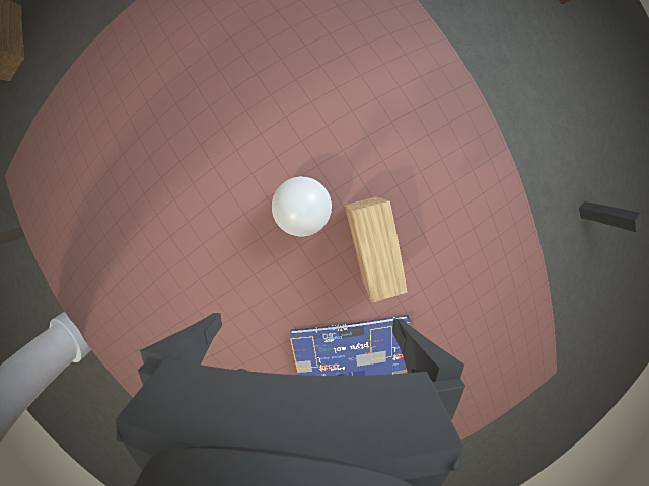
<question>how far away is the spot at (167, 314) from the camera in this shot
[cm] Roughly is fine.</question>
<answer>Estimated at 31 cm.</answer>
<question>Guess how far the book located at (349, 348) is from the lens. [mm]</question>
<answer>Estimated at 316 mm.</answer>
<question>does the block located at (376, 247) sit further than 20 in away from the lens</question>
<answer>No.</answer>
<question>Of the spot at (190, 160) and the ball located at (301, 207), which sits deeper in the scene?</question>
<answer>the spot at (190, 160)</answer>
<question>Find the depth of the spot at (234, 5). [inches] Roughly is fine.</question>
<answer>Looks like 9 in.</answer>
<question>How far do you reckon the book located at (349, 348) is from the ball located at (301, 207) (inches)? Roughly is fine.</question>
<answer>Looks like 7 in.</answer>
